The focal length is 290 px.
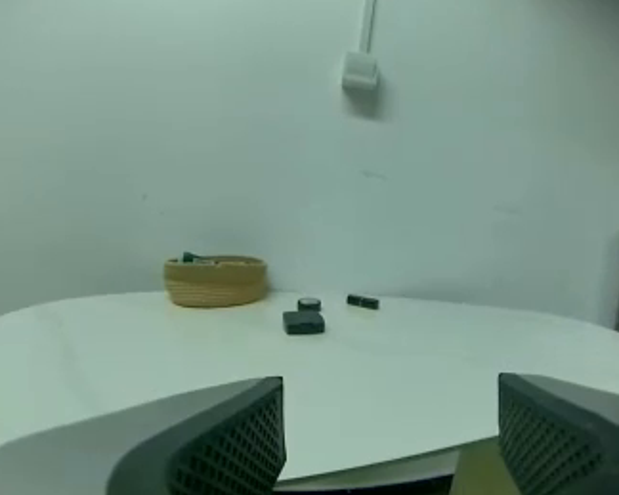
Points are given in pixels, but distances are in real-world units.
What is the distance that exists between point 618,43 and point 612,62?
5.78 inches

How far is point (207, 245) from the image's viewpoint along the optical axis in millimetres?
754

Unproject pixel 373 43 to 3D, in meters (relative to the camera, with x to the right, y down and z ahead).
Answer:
(0.144, -0.565, 0.682)

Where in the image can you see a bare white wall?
(132, 77)

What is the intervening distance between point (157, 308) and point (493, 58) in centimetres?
110.3

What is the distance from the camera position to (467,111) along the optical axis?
680 millimetres

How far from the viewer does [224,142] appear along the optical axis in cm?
72.9

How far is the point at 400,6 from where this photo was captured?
665 mm

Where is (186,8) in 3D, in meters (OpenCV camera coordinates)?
(-0.400, -0.664, 0.704)

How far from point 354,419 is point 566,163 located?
38.81 inches

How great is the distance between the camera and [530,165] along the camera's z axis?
67.9 cm

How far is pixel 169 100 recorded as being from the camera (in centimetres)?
72.8

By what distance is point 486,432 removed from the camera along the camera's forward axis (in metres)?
0.216

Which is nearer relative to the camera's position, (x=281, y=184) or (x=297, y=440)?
(x=297, y=440)

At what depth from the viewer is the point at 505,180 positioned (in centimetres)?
69.0

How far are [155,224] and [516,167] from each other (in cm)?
101.8

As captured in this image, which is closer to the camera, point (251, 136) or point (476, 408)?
point (476, 408)
